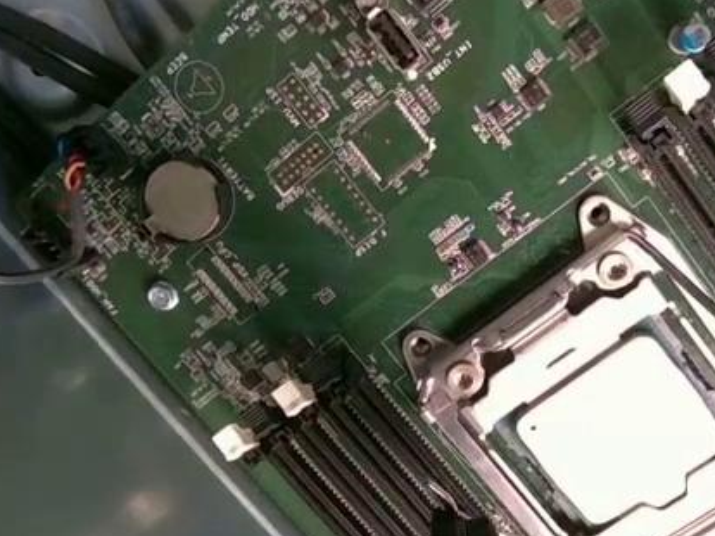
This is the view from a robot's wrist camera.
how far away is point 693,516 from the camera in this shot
About 17cm from the camera.
